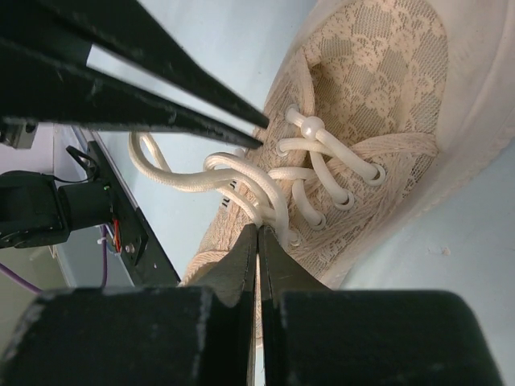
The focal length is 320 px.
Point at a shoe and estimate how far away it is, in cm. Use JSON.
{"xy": [390, 102], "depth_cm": 12.4}
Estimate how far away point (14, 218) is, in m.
0.341
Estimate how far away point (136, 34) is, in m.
0.085
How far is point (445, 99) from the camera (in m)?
0.099
